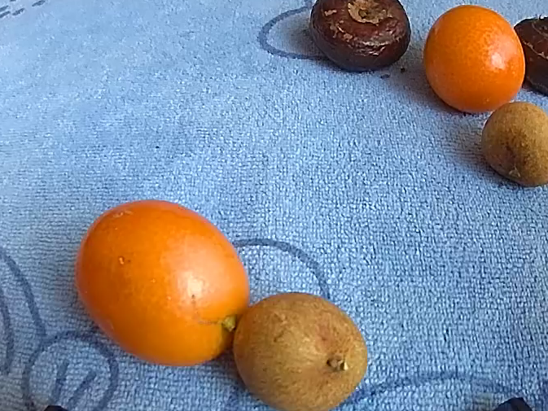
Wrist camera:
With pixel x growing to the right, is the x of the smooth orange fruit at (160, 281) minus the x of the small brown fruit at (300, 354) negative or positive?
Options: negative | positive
negative

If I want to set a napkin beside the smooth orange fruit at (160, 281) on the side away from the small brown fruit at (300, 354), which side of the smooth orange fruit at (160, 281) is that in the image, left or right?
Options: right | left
left

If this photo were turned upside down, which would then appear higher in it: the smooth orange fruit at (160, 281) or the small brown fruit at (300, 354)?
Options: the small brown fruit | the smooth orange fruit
the small brown fruit

